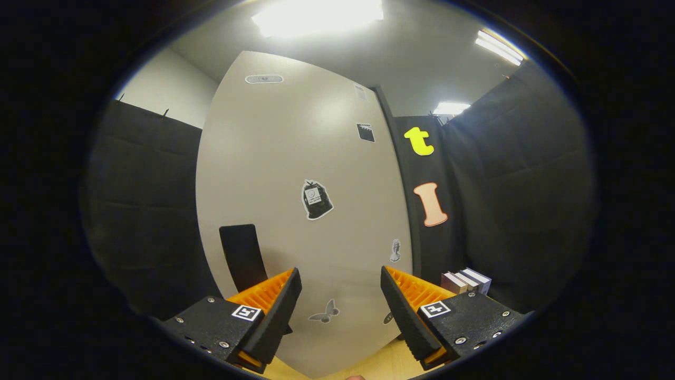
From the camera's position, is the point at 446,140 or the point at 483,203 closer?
the point at 483,203

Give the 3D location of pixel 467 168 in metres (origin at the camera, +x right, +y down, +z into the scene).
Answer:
(0.833, -0.219, 0.910)

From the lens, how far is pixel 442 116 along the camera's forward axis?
1149 millimetres

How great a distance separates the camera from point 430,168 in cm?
109.1

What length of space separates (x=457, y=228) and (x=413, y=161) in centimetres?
61.8

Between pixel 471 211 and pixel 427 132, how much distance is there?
0.77m

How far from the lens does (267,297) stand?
0.09 meters

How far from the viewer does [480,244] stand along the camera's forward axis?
0.76 meters

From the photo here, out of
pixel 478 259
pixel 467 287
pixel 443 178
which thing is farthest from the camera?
pixel 443 178

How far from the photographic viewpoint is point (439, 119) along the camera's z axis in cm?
116.0

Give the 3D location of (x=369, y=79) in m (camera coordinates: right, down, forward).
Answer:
(0.385, -1.827, 1.815)

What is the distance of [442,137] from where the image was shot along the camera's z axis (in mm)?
1120

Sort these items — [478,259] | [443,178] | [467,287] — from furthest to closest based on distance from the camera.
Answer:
[443,178], [478,259], [467,287]

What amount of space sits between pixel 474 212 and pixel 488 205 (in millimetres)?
117

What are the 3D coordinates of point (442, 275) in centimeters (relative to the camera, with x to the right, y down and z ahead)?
(39.4, 35.3, 52.4)

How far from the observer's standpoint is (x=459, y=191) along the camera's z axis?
955mm

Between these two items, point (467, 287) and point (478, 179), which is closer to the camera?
point (467, 287)

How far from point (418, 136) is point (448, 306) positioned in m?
1.38

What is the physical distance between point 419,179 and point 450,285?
0.83 meters

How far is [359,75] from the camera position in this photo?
171.8 centimetres

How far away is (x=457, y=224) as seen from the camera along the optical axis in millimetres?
937

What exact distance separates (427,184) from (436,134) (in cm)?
50.0

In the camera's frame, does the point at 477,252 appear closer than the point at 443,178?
Yes
